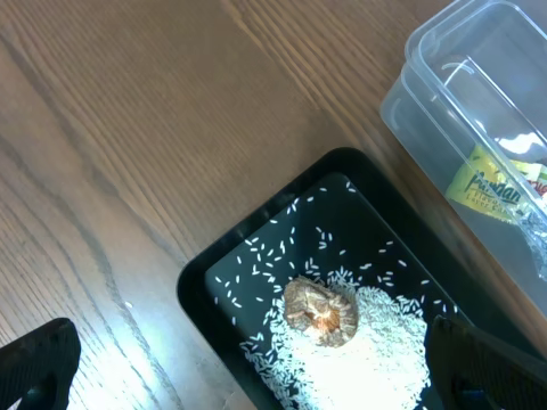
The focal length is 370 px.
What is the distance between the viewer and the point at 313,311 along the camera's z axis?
0.296m

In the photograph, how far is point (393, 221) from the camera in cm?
32.7

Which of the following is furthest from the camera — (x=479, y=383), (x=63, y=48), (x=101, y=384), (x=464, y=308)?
(x=63, y=48)

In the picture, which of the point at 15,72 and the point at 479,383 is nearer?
the point at 479,383

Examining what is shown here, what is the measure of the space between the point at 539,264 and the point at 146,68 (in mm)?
373

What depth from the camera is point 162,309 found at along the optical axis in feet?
1.013

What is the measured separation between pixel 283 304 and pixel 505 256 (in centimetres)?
19.3

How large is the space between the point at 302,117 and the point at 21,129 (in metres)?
0.264

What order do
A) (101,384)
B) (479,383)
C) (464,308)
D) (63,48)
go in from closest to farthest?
(479,383) → (101,384) → (464,308) → (63,48)

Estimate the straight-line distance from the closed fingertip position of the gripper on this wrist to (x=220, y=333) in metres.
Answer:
0.225

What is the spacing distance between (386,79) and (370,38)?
1.83 inches

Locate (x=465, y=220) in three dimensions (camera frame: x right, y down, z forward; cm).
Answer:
(17.1, 1.4, 33.9)

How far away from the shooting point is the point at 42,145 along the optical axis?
0.329m

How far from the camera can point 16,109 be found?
0.334m

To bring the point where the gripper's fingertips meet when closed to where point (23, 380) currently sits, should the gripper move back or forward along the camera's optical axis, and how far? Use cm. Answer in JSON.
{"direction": "back", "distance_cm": 2.4}

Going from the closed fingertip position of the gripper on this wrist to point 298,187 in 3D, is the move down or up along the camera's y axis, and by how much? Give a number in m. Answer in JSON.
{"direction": "up", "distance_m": 0.049}

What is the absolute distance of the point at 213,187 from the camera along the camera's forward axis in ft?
1.088

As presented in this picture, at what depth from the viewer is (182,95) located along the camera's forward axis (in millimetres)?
347

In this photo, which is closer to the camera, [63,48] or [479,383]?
[479,383]

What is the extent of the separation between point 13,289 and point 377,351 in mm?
314

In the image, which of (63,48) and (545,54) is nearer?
(545,54)

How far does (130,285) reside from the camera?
0.310 metres

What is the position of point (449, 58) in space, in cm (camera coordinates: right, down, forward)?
(16.9, -14.1, 36.4)

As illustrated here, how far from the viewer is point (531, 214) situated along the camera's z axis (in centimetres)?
25.7

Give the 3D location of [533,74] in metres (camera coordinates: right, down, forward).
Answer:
(0.224, -0.112, 0.329)

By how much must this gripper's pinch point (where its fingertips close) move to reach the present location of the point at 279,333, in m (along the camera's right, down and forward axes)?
(0.011, 0.073, 0.214)

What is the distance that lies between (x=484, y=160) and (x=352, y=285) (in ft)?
0.459
